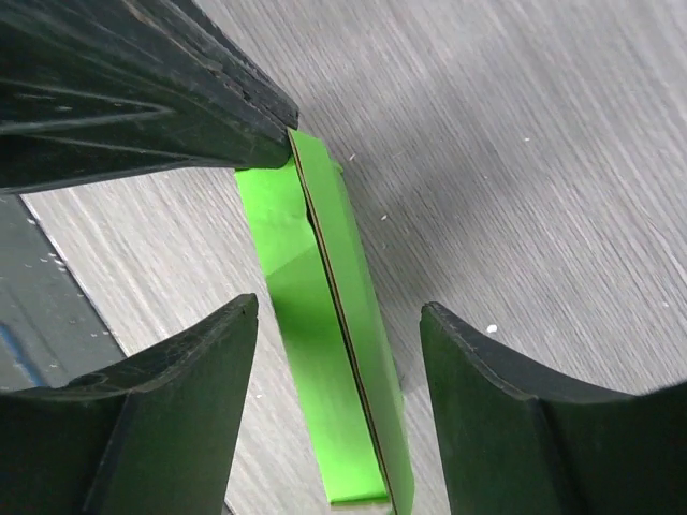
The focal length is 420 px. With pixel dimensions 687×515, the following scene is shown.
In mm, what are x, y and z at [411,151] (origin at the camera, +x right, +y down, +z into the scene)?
(33, -52, 209)

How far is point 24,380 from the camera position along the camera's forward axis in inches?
10.20

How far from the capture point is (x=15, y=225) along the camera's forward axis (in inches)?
9.60

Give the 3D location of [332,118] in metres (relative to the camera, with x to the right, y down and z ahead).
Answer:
(-0.007, -0.070, 0.211)

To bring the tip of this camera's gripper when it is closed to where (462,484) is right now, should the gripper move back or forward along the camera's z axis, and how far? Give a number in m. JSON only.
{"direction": "back", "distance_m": 0.051}

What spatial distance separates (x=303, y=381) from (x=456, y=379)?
0.208 feet

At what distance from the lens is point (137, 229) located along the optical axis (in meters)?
0.23

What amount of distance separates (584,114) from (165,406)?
8.30 inches

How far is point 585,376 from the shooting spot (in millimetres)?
215

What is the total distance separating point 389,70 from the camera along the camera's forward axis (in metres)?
0.20

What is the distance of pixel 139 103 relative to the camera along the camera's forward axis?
9.0 centimetres

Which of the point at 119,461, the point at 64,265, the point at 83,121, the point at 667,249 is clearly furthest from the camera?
the point at 64,265

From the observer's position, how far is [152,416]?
0.07m

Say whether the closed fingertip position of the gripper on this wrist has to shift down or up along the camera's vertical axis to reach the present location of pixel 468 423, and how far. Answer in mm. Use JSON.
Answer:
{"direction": "down", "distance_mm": 19}

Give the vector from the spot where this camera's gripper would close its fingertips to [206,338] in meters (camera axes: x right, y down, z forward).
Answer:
(-0.031, 0.002, -0.047)

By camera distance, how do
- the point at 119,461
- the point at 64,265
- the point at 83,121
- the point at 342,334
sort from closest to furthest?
the point at 119,461, the point at 83,121, the point at 342,334, the point at 64,265

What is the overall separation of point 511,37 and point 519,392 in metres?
0.18

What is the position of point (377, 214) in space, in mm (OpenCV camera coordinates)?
(16, -22, 216)

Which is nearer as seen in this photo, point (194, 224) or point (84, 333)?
point (194, 224)

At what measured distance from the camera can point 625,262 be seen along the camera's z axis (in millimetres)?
204

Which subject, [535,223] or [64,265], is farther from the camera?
[64,265]

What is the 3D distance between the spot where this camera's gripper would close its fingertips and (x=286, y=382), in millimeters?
108

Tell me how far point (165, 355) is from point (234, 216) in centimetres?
14.4

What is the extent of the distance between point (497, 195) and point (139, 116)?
0.17m

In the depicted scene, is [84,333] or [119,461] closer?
[119,461]

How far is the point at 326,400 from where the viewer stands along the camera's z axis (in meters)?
0.15

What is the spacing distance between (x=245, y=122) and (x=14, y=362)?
258 mm
